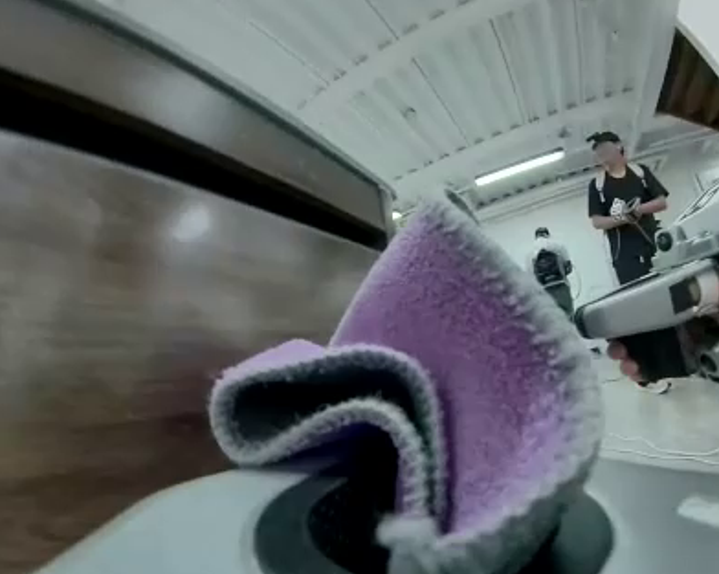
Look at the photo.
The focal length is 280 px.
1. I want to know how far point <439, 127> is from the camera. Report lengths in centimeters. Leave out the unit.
286.3
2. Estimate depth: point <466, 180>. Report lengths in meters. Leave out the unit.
3.863
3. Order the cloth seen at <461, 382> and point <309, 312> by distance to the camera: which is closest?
cloth seen at <461, 382>
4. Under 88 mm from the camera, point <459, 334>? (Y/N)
Y
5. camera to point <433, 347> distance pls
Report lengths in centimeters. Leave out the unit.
7.4
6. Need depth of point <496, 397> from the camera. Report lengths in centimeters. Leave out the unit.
6.6
